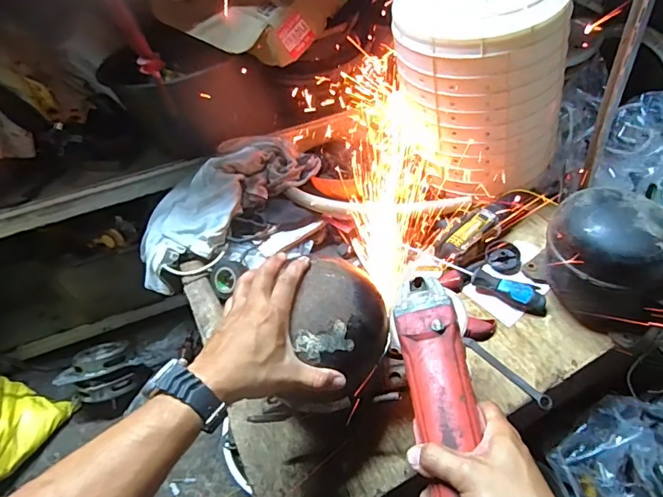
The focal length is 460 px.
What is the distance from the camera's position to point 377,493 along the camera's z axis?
1.814 ft

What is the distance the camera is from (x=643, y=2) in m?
0.56

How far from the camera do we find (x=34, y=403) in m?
1.03

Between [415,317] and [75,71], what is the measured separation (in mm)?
768

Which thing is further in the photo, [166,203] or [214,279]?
[166,203]

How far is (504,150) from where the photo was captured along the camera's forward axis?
0.73 meters

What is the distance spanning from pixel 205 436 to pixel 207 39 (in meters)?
0.75

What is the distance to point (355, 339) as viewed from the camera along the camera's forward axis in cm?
50.3

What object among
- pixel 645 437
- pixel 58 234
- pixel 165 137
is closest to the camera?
pixel 645 437

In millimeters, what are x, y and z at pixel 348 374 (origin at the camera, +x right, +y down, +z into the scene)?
(20, 137, 507)

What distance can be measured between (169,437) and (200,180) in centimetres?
53.9

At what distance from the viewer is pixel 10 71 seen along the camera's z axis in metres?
0.85

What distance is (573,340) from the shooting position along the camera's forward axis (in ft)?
2.05

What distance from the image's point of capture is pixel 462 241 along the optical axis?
719mm

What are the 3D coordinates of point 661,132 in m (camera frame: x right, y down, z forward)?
(0.678, -0.239, 0.878)

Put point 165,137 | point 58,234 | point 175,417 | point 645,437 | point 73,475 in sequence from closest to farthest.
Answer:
point 73,475 < point 175,417 < point 645,437 < point 165,137 < point 58,234

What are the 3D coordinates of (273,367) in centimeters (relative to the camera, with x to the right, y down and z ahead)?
(-5.5, 11.6, 46.3)

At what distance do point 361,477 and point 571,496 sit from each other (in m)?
0.32

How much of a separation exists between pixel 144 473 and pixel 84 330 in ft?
2.86

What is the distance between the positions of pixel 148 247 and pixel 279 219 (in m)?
0.24

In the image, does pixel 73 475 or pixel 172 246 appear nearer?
pixel 73 475

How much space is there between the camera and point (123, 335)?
1.17m

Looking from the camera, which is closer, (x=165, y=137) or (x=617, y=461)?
(x=617, y=461)
